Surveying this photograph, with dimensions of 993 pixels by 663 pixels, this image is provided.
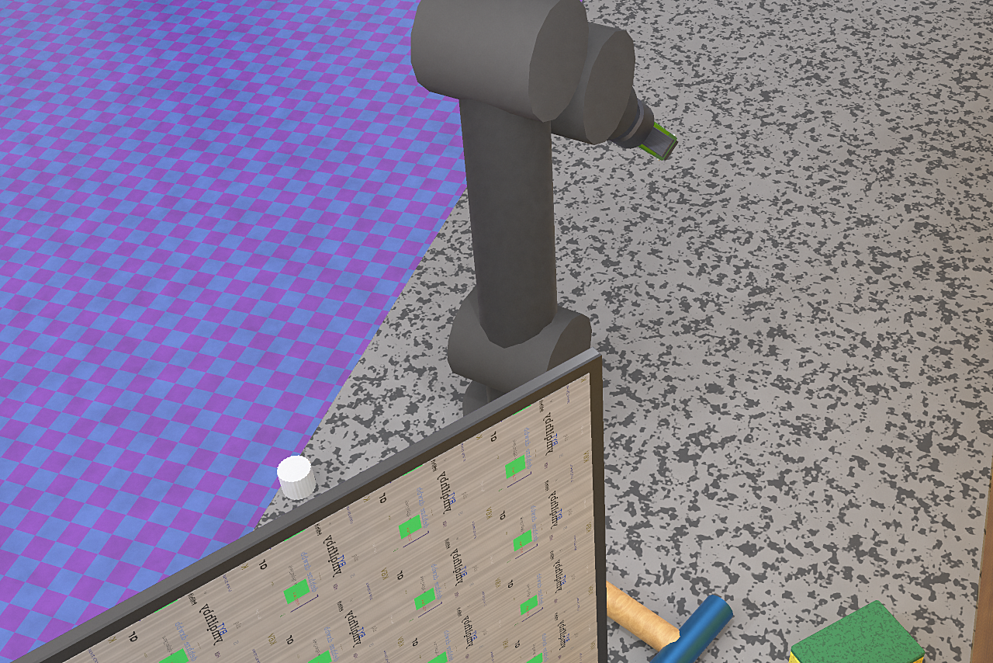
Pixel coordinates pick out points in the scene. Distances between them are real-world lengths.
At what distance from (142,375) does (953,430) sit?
1.58 metres

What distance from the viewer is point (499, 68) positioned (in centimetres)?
88.9

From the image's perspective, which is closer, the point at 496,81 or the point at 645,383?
the point at 496,81

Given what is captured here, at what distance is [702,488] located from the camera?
3.780 feet

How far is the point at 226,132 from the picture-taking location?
9.402ft

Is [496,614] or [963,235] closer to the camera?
[496,614]

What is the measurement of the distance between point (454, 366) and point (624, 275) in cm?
31.3

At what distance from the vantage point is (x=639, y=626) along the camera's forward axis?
1025 mm

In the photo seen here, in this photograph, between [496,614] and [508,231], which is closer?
[496,614]

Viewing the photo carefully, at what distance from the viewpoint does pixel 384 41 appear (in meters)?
3.11

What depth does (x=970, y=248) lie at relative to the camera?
4.491 feet

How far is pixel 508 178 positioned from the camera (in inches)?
38.44

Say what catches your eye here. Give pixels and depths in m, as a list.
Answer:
- cap (296,477): 1.163 m

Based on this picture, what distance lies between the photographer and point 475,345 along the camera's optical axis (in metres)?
1.12

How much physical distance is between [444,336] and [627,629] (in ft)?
1.38

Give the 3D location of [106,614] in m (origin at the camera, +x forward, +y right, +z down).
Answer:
(0.545, -0.176, 0.128)

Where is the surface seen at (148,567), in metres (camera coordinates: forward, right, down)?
(1.966, -0.568, 0.385)

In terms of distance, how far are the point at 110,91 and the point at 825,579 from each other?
2.48m
